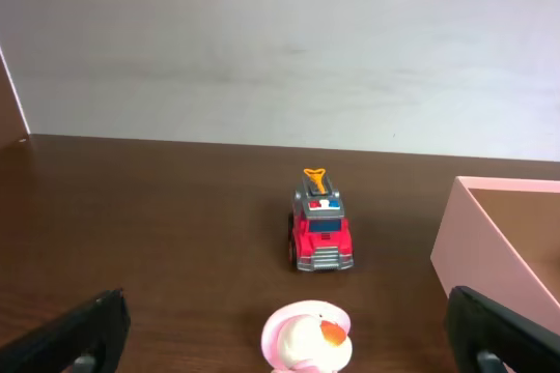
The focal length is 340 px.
Prompt: Suppose a depth sensor's output is colored so far things are bright and near things are dark. Which of the red toy truck or the pink-hatted duck shows up brighter?
a) the red toy truck
b) the pink-hatted duck
Response: a

Prompt: Which of the red toy truck or the pink-hatted duck would a wiper moving downward from the image's top border reach sooner?
a) the red toy truck
b) the pink-hatted duck
Response: a

Prompt: Moving straight from the camera at a steady speed, which of the pink-hatted duck or the red toy truck would be reached sooner?
a) the pink-hatted duck
b) the red toy truck
Response: a

